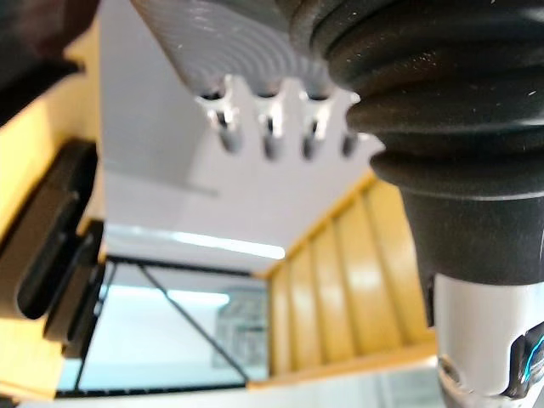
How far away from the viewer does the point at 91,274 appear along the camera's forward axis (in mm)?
598

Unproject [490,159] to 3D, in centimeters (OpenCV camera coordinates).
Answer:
(4.3, -1.1, 5.2)

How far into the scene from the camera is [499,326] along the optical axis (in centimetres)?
8.3

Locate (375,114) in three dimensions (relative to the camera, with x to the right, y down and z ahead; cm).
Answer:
(2.5, -2.5, 6.6)

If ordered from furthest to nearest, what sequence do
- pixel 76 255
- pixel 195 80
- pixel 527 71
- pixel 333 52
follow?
pixel 76 255, pixel 195 80, pixel 333 52, pixel 527 71

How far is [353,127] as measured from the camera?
0.281 ft

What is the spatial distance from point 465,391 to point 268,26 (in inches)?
5.83

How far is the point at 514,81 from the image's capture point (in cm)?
4.5

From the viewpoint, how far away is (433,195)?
0.236 ft

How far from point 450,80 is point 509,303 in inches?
2.78

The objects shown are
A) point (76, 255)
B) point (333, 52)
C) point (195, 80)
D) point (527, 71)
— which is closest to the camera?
point (527, 71)

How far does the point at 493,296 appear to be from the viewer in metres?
0.08

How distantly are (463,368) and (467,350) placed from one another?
1.0 cm

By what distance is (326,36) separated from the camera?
2.56 inches

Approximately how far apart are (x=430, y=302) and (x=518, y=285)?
0.103 ft

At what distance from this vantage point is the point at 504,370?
8.7 cm

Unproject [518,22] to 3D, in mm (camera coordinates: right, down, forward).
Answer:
(45, -36, 48)

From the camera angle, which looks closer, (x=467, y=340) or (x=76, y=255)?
(x=467, y=340)

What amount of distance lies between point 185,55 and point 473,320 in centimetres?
14.1

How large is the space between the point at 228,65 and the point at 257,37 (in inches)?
0.78

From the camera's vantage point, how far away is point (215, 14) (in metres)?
0.08

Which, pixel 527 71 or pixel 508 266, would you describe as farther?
pixel 508 266

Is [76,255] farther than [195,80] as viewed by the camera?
Yes
